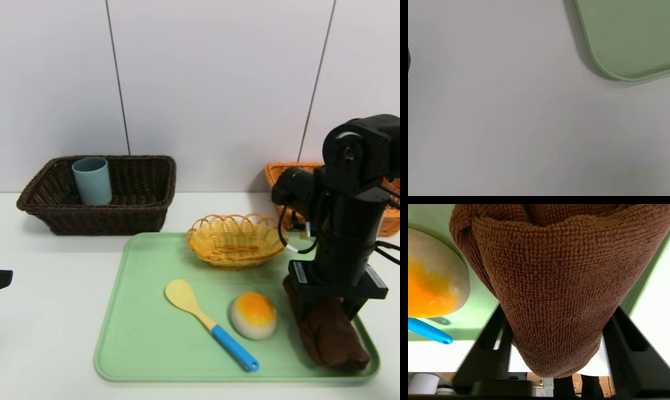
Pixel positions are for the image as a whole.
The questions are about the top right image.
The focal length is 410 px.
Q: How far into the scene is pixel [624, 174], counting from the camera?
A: approximately 33.3 centimeters
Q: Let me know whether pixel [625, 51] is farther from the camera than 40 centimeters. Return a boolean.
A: false
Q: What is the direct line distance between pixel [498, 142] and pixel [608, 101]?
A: approximately 9.5 centimeters
